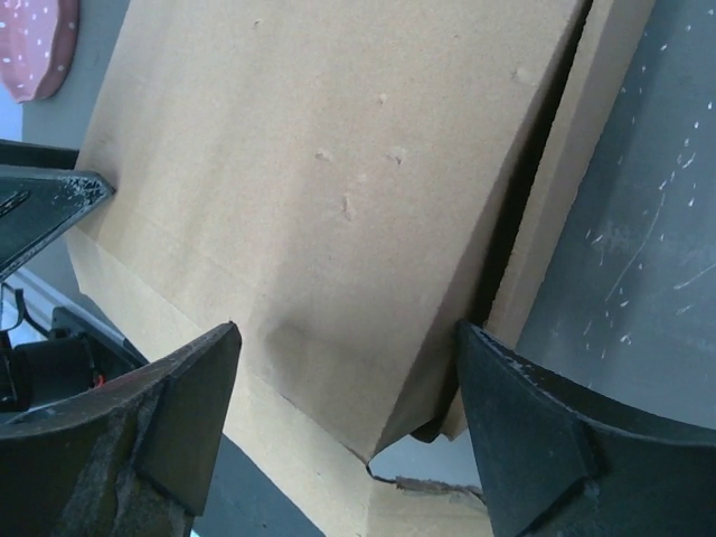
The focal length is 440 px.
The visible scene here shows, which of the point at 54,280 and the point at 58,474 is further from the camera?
the point at 54,280

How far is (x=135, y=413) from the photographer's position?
0.08 m

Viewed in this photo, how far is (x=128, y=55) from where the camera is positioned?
0.24m

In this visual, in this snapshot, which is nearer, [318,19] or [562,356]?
[318,19]

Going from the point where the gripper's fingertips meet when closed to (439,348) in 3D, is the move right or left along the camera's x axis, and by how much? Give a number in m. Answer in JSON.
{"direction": "right", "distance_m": 0.029}

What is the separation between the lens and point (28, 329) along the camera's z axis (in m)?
0.57

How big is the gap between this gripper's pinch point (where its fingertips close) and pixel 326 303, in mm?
12

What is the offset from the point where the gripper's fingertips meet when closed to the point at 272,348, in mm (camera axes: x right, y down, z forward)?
(-27, 8, 10)

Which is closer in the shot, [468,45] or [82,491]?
[82,491]

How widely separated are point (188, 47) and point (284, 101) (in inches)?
3.12

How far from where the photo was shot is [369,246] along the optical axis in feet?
0.47

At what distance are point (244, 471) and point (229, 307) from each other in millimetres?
199

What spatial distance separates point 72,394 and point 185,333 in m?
0.32

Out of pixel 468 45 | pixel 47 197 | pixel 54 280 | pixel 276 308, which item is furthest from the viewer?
pixel 54 280

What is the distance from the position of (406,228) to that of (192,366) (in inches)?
2.86

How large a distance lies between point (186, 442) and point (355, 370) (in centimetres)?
5.5

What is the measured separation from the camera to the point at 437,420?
0.520 ft

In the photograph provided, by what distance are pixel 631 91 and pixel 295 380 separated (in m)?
0.17

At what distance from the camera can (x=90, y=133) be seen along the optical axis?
0.839 feet

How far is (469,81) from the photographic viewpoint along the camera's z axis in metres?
0.13

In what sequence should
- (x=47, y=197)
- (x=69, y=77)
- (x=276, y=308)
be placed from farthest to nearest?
(x=69, y=77)
(x=47, y=197)
(x=276, y=308)

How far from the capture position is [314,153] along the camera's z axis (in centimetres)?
15.9

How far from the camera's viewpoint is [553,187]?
13.9 centimetres

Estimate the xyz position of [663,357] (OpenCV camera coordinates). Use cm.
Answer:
(11.9, 3.3, 16.8)

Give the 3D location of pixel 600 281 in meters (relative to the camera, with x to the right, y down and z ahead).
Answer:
(0.100, 0.004, 0.180)

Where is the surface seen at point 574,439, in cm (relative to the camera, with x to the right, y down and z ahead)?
(3.6, 2.7, 7.2)

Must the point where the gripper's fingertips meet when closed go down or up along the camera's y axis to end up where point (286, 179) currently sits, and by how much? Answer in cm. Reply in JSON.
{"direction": "up", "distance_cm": 5.5}
